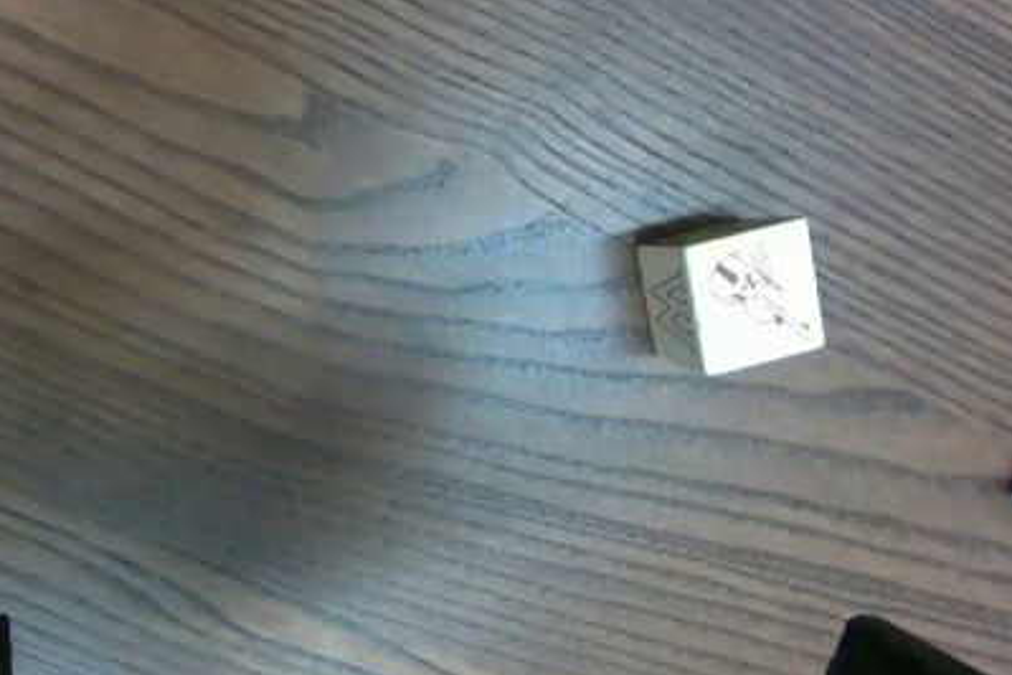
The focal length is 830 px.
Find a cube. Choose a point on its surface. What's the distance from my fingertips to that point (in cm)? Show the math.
Where the fingertips would meet: pixel (378, 661), depth ~ 9.5 cm
Cube: pixel (729, 275), depth ~ 18.7 cm
Forward = object depth - fingertip depth = 18.7 - 9.5 = 9.2 cm
Right of the fingertips ~ 7.9 cm
Down from the fingertips ~ -5.5 cm
Distance = sqrt(forward**2 + right**2 + down**2) = sqrt(9.2**2 + 7.9**2 + (-5.5)**2) = 13.3 cm
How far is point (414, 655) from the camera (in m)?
0.227
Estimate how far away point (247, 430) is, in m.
0.213
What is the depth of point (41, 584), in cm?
21.4
